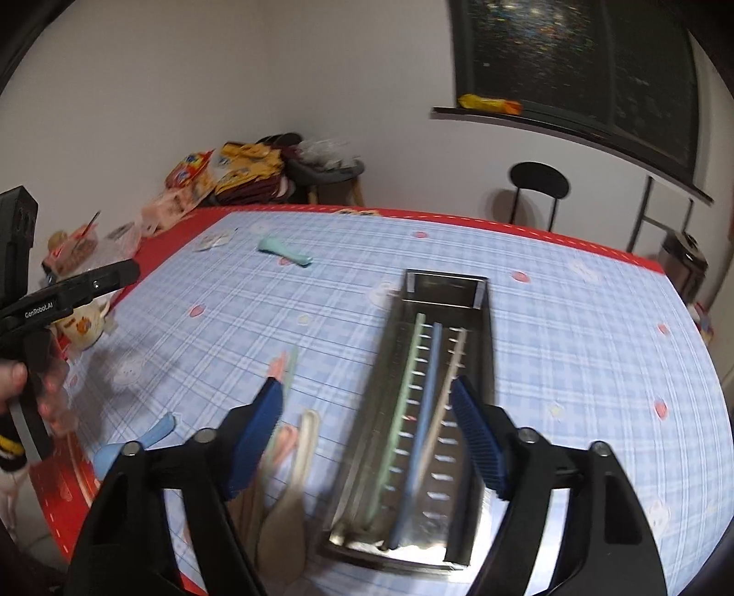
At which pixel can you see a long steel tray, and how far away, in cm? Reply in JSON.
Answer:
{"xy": [486, 293], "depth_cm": 28.0}

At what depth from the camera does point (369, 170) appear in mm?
1202

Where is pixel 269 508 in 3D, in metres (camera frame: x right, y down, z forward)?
(-0.072, 0.155, 0.165)

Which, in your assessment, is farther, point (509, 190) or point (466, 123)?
point (509, 190)

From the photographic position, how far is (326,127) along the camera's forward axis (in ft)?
3.675

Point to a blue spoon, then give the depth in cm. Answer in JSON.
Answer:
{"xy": [159, 430], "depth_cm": 21.2}

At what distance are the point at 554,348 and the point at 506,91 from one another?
46.56 inches

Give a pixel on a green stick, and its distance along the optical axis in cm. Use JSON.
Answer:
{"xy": [404, 404], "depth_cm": 23.0}

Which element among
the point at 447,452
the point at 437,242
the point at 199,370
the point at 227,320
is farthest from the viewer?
the point at 437,242

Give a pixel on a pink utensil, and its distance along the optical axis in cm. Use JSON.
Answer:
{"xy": [285, 440], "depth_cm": 20.1}

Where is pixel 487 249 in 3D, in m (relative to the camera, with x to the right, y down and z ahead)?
(0.195, -0.089, 0.415)

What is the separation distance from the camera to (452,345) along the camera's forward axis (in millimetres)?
277

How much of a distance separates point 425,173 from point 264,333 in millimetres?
1089

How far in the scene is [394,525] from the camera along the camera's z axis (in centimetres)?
15.4

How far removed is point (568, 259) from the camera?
1.245 feet

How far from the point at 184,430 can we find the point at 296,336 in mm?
162

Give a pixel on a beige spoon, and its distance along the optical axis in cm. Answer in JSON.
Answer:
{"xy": [293, 504], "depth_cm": 16.5}

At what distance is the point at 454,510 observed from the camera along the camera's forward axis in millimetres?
156

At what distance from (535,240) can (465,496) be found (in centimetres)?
43.4

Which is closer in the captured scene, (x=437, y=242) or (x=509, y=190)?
(x=437, y=242)

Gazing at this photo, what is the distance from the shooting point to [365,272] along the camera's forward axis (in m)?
0.388

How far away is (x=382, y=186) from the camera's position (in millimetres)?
1232
